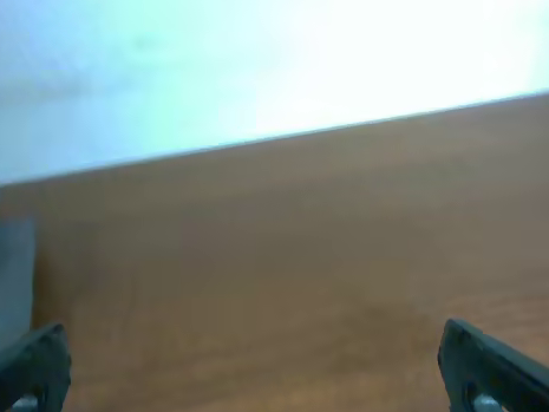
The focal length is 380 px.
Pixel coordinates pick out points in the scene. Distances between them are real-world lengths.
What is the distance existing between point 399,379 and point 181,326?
0.579ft

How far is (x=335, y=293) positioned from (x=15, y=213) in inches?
17.41

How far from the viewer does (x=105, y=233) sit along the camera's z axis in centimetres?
44.5

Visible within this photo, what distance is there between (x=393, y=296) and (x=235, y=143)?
378 mm

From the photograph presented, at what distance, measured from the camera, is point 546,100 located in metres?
0.651

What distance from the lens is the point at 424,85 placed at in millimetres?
639

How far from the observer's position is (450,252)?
1.220 feet

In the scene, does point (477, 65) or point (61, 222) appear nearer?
point (61, 222)

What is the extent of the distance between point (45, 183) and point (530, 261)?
24.65 inches

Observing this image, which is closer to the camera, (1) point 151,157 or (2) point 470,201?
(2) point 470,201

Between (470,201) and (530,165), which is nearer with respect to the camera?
(470,201)

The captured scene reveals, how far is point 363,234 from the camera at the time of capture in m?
0.406

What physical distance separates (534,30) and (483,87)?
0.351 ft

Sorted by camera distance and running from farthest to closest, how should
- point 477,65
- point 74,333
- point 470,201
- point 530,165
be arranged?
1. point 477,65
2. point 530,165
3. point 470,201
4. point 74,333

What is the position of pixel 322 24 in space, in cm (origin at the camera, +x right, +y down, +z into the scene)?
(6.9, -26.3, 55.6)

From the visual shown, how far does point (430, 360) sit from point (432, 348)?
0.036 feet

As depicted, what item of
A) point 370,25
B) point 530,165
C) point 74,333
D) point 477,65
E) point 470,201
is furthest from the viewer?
point 477,65

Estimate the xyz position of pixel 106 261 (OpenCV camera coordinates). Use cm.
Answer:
(-18.0, 6.0, 40.3)

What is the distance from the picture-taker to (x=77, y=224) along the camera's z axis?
465 millimetres

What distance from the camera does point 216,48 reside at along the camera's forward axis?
545mm

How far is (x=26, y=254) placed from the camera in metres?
0.369

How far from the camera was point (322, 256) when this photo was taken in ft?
1.251

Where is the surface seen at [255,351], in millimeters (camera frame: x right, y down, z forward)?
(-15, 113, 298)
